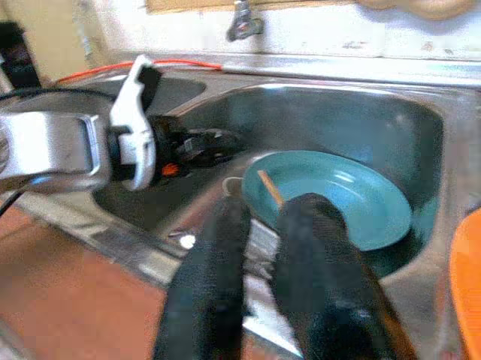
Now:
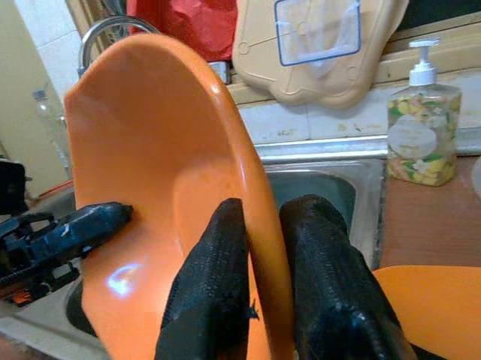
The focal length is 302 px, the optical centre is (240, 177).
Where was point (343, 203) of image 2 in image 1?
[419, 133]
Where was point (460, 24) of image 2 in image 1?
out of view
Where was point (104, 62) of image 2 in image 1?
out of view
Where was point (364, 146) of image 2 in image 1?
[454, 72]
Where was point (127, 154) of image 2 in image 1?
out of view
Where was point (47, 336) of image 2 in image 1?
[70, 216]
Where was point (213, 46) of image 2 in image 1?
out of view
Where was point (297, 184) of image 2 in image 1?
[361, 106]
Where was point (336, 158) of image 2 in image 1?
[413, 83]
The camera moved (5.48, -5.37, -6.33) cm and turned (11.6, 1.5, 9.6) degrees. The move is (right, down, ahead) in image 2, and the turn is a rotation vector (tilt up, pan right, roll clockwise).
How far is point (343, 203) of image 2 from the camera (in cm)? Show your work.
Match in image 1: (419, 133)
Lens distortion: small
Without the rotation = (419, 133) rotated by (-11.6, -1.5, -9.6) degrees = (401, 167)
Disparity in x = 401 - 343 = 58 px
Pixels from centre = 401 - 240 = 161 px
Depth = (focal length * move right - pixels from centre * move ahead) / disparity = (302 * 5.48 - 161 * (-6.33)) / 58 = (1654.96 - (-1019.13)) / 58 = 2674.09 / 58 = 46.1 cm
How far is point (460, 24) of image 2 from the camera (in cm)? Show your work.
Match in image 1: out of view, so can't triangulate
Depth by eye ≈ 45.0 cm
